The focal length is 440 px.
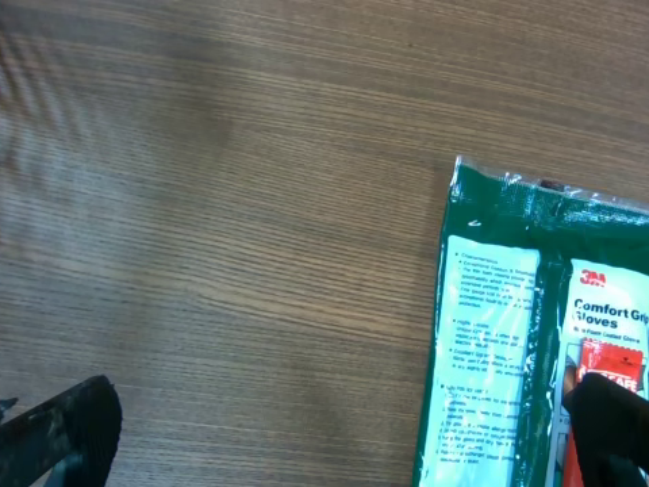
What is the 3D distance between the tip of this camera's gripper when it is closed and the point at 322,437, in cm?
14.3

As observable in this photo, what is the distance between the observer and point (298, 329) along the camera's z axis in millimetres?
229

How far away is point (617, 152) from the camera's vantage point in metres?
0.26

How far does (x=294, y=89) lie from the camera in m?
0.25

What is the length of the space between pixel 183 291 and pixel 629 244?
25.1 cm

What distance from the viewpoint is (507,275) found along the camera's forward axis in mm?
230

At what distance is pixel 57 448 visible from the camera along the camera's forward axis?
0.08 metres

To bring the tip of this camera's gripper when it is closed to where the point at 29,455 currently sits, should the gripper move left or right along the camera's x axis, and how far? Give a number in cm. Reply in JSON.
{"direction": "left", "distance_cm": 5.2}

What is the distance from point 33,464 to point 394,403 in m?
0.18

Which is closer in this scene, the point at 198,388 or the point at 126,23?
the point at 198,388

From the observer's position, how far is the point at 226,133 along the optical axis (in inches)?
9.48

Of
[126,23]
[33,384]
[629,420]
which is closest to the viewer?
[629,420]

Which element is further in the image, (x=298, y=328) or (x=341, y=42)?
(x=341, y=42)

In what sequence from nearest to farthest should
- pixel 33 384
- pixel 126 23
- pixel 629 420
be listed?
pixel 629 420 → pixel 33 384 → pixel 126 23

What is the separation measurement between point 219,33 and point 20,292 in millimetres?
170

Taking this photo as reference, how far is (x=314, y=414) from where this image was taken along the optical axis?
0.22 m

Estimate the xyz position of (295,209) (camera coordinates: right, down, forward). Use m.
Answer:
(-0.015, -0.019, 0.238)

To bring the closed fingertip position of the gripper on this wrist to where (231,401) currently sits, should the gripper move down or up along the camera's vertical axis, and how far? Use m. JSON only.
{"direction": "down", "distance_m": 0.045}

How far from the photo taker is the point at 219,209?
0.23 meters

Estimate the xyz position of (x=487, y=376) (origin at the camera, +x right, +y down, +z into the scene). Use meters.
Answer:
(0.084, 0.069, 0.221)

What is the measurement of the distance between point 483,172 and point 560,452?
15.5cm

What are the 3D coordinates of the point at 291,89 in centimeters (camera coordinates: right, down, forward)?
(-1.8, -8.6, 24.7)

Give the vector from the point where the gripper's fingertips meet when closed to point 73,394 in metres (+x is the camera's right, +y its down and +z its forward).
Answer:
(-0.052, -0.005, -0.010)

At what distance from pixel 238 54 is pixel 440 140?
0.405 feet

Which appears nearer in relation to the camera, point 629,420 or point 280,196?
point 629,420

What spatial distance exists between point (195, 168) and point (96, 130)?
0.178ft

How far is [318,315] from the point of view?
0.756 feet
